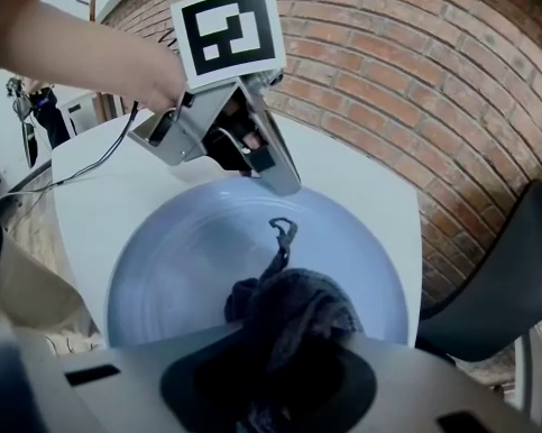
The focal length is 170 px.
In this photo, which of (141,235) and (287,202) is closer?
(141,235)

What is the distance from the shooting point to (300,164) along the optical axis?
1.083ft

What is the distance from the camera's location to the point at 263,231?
19.1 cm

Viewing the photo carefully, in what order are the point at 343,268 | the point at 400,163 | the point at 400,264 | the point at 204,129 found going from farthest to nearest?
the point at 400,163 → the point at 400,264 → the point at 343,268 → the point at 204,129

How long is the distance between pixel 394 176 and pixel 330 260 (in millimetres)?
393

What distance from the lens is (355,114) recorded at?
0.406m

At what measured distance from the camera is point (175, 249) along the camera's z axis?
148 millimetres

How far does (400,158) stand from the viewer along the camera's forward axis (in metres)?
0.390

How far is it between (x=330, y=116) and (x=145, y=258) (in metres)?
0.536

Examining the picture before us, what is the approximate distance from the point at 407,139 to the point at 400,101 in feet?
0.320

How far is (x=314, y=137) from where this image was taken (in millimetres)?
450

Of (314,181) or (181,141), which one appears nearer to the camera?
(181,141)

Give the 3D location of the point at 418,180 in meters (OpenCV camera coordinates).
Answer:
(0.403, -0.110, 0.382)

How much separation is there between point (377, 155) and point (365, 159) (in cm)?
4.4

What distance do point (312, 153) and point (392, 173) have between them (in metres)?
0.248

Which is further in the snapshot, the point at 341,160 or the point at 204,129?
the point at 341,160

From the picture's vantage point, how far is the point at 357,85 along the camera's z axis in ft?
1.181

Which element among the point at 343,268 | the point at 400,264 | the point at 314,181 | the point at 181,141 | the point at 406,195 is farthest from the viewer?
the point at 406,195

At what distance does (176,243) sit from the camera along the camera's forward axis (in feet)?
0.490

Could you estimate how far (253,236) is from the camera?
186 millimetres

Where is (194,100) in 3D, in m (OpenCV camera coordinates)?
(-0.051, -0.080, 0.100)

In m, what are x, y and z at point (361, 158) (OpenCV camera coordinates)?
(0.246, -0.162, 0.426)

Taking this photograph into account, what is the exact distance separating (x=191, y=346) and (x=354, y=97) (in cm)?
55.7
